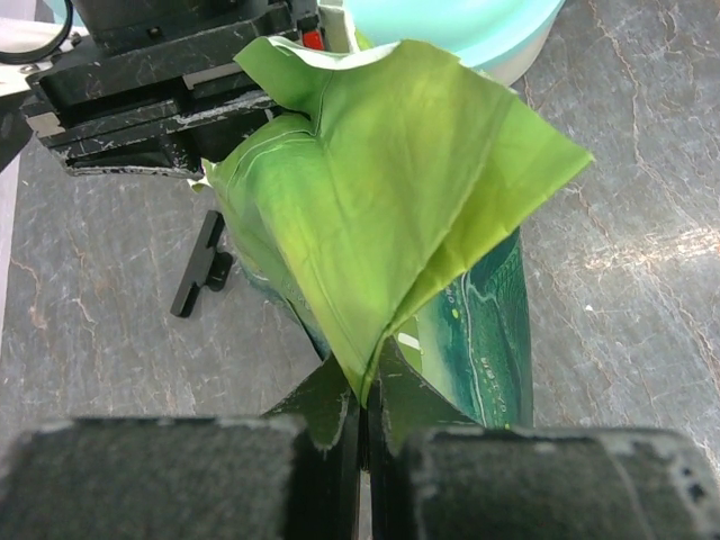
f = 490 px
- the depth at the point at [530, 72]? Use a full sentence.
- The photo places the point at [530, 72] at a depth of 37 cm.
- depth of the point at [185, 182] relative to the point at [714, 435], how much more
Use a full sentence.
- The depth of the point at [185, 182] minus the depth of the point at [714, 435] comes out to 20 cm.
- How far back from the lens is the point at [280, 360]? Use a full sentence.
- The point at [280, 360] appears at a camera distance of 40 cm.
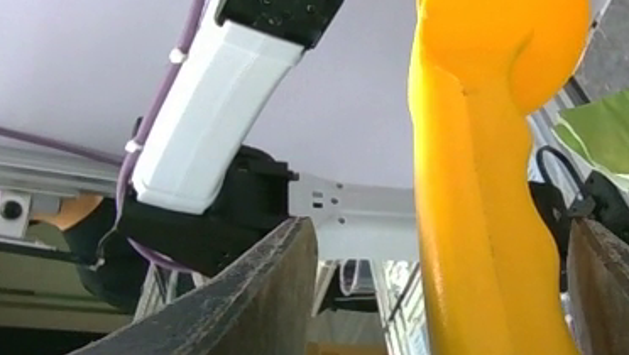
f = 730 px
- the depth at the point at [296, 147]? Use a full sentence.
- The photo places the point at [296, 147] at a depth of 96 cm.
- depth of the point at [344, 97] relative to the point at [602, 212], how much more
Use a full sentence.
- The depth of the point at [344, 97] minus the depth of the point at [602, 212] comes out to 21 cm.
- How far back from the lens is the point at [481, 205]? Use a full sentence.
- The point at [481, 205] appears at a camera distance of 12 cm.
